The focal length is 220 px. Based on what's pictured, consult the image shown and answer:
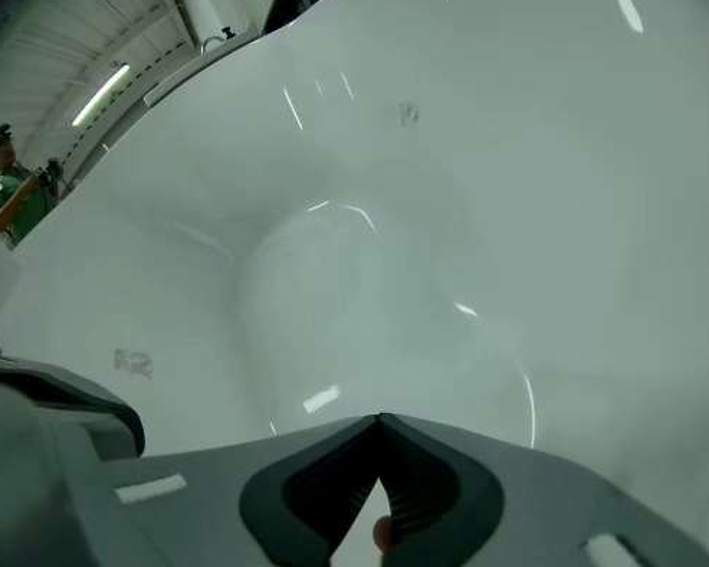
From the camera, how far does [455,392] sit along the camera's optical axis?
0.257 metres

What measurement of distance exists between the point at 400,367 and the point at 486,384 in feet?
0.430

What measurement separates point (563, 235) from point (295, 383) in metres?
0.433

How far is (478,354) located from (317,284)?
1.124 feet

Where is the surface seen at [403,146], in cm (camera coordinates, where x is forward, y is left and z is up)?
(29.2, -6.6, 20.4)

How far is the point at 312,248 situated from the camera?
537 millimetres

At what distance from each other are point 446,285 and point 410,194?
6.19 inches

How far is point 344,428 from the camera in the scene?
0.298 ft

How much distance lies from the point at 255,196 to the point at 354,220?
1.112 ft

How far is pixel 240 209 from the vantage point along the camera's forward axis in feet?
2.053

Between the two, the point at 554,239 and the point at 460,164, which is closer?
the point at 554,239

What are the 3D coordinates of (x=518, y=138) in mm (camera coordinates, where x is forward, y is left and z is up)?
(139, -134, 130)

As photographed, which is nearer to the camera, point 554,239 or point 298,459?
point 298,459

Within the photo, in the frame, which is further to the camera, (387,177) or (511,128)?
(387,177)

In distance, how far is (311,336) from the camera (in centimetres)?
41.2

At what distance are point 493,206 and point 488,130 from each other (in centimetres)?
7.8

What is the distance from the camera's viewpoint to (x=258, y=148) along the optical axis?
561mm

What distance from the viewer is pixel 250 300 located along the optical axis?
1.740 ft

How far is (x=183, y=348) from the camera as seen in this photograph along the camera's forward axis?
372mm

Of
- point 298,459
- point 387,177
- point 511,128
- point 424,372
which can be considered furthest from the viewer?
point 387,177

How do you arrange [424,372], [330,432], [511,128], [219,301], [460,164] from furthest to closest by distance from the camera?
1. [219,301]
2. [424,372]
3. [460,164]
4. [511,128]
5. [330,432]

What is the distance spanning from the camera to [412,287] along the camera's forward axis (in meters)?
0.349

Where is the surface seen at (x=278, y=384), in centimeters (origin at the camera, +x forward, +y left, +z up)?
(37.7, 14.8, -18.7)
